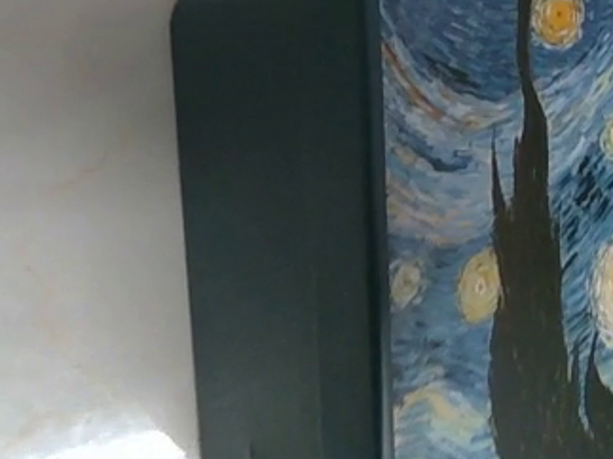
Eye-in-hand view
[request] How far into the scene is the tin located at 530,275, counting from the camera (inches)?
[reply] 5.0 in.
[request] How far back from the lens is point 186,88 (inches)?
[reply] 6.2 in.
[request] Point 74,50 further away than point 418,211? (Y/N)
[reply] Y.
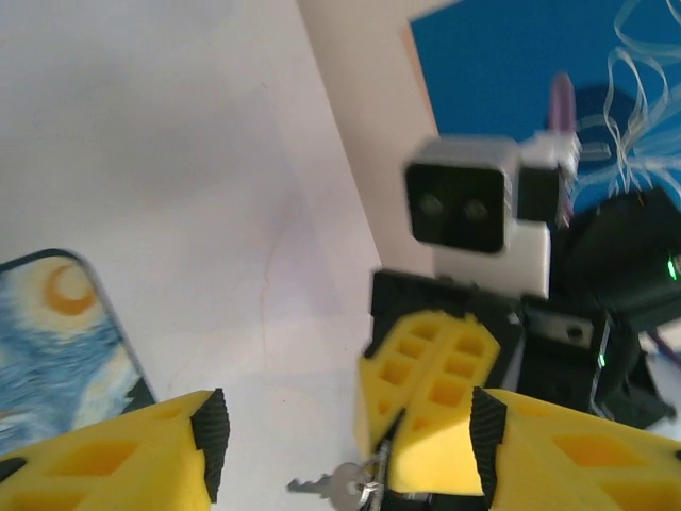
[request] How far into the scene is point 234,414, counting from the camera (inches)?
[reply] 12.9 in.
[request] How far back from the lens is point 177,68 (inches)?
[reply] 13.4 in.
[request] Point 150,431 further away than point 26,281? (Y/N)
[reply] N.
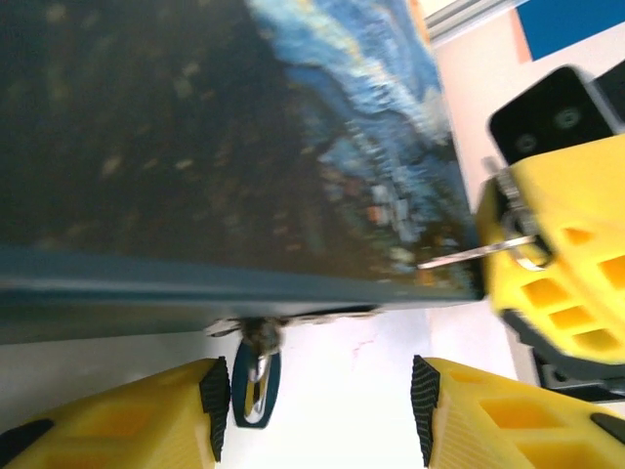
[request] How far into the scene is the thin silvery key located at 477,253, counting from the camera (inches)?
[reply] 3.9 in.
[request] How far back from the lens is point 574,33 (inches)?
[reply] 21.7 in.
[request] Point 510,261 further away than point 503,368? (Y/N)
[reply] N.
